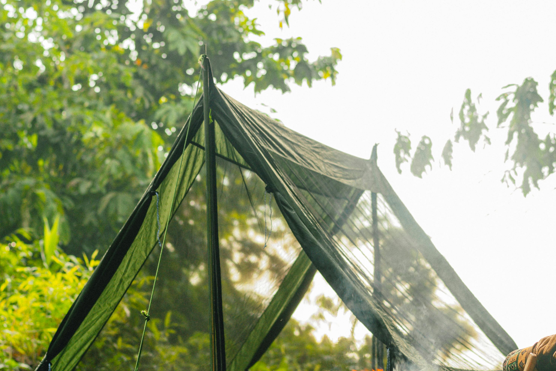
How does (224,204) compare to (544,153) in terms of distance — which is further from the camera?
(544,153)

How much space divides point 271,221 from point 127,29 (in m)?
11.7

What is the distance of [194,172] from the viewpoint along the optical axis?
5.41 meters

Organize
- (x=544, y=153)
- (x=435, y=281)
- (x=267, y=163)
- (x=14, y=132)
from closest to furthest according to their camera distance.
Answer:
(x=267, y=163) < (x=435, y=281) < (x=544, y=153) < (x=14, y=132)

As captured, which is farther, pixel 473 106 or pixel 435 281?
pixel 473 106

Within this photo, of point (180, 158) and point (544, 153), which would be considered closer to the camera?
point (180, 158)

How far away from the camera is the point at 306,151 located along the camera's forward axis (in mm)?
6003

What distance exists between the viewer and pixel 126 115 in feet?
47.4

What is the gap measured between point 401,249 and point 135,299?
2.11 metres

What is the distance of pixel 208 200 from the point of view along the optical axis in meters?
4.96

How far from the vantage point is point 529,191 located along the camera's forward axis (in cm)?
848

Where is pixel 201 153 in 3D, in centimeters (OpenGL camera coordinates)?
(-51, 22, -538)

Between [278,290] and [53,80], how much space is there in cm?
898

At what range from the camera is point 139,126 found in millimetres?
12695

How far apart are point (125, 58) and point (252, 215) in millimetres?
11181

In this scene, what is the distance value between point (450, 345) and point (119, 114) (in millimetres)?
9263

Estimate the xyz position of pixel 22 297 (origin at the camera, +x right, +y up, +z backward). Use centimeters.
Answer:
(-274, -121, -875)

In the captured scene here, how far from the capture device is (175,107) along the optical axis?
14.0 m

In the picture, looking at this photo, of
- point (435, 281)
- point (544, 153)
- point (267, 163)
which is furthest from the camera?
point (544, 153)

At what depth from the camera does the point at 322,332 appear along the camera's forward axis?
19.7 ft

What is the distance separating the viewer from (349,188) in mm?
6173

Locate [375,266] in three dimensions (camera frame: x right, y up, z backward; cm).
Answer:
(72, -59, -563)

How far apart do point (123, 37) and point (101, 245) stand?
14.7 ft
